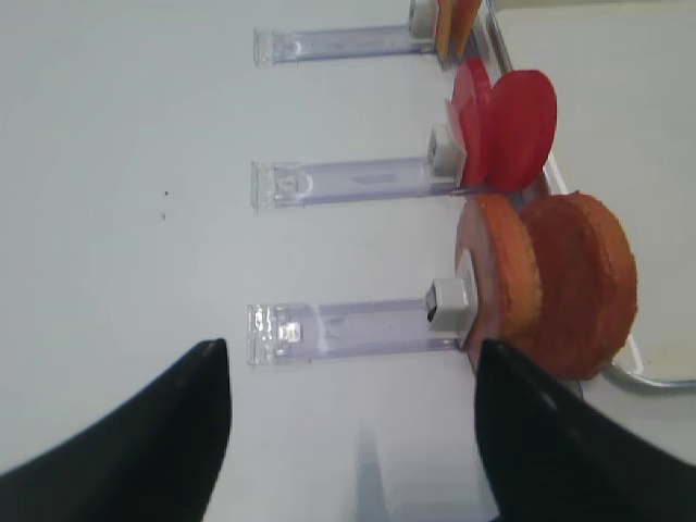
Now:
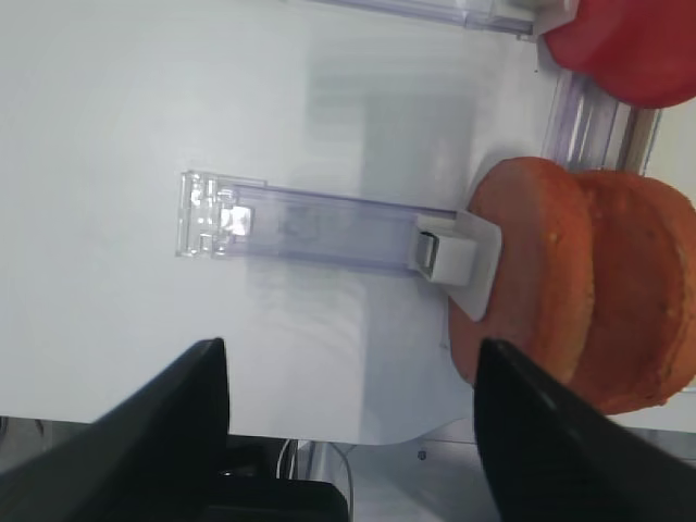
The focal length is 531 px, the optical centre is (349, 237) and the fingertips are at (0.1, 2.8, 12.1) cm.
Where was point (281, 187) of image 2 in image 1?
[319, 306]
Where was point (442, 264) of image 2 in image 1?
[441, 297]
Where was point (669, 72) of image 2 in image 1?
[525, 156]
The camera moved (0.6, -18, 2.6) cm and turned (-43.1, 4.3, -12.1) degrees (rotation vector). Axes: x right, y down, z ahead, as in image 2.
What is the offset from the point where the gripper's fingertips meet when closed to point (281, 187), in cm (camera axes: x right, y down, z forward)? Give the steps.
Same point in image 1: (319, 306)
Lens distortion: small
With the camera's turn undone = (319, 306) rotated by (43.1, -4.3, 12.1) degrees = (299, -159)
Disparity in y = -159 - 187 = -346 px
Pixels from centre = -159 - 237 = -396 px
Depth = (focal length × move down - pixels from centre × move ahead) / disparity = (531 × (-18) - (-396) × 2.6) / (-346) = (-9558 - (-1029.6)) / (-346) = -8528.4 / (-346) = 24.6 cm
Right of the camera = (x - centre x) × depth / focal length = (281 - 349) × 24.6 / 531 = -3.2 cm
Down from the camera = (y - centre y) × depth / focal length = (187 - 237) × 24.6 / 531 = -2.3 cm
From the fingertips = (right, down, depth) - fingertips = (-3.2, -2.3, 24.6) - (0.1, 2.8, 12.1) = (-3.3, -5.1, 12.5) cm
Between the fingers? no
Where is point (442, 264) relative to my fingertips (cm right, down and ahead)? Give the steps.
Same point in image 1: (441, 297)
Lens distortion: small
With the camera's turn undone = (441, 297) rotated by (43.1, -4.3, 12.1) degrees = (447, -132)
Disparity in y = -132 - 264 = -396 px
Pixels from centre = -132 - 237 = -369 px
Depth = (focal length × move down - pixels from centre × move ahead) / disparity = (531 × (-18) - (-369) × 2.6) / (-396) = (-9558 - (-959.4)) / (-396) = -8598.6 / (-396) = 21.7 cm
Right of the camera = (x - centre x) × depth / focal length = (442 - 349) × 21.7 / 531 = 3.8 cm
Down from the camera = (y - centre y) × depth / focal length = (264 - 237) × 21.7 / 531 = 1.1 cm
From the fingertips = (right, down, depth) - fingertips = (3.8, 1.1, 21.7) - (0.1, 2.8, 12.1) = (3.7, -1.7, 9.6) cm
Between the fingers? no
